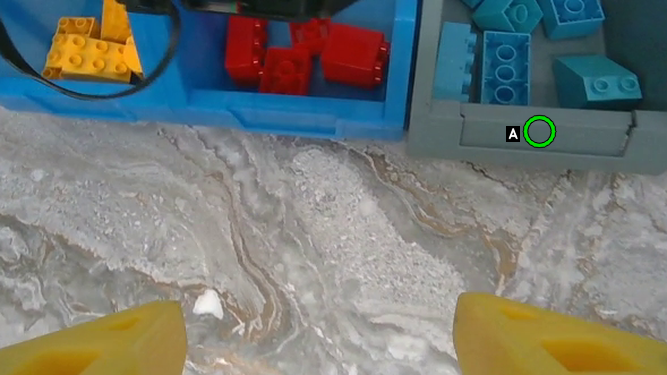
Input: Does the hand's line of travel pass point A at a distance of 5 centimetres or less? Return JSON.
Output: {"answer": false}
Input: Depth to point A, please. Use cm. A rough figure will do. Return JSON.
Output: {"answer_cm": 26}
